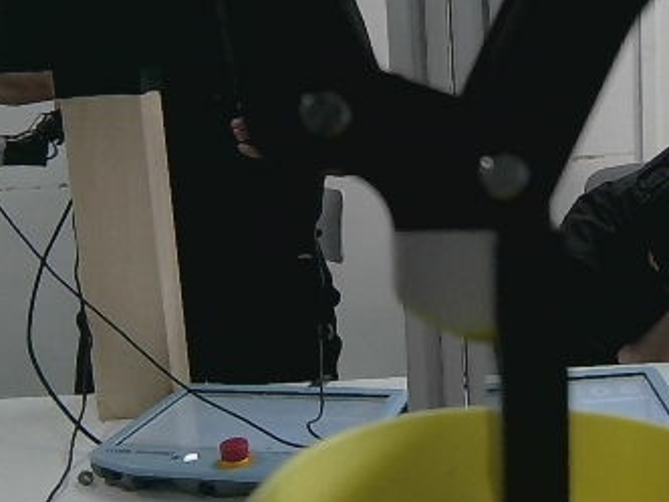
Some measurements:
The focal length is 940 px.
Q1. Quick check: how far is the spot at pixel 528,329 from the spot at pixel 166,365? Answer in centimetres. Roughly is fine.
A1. 111 cm

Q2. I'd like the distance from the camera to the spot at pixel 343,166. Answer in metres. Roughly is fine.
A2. 0.12 m

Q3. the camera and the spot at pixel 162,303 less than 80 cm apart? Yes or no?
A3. no

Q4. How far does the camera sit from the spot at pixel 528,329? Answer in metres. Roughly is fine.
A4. 0.12 m

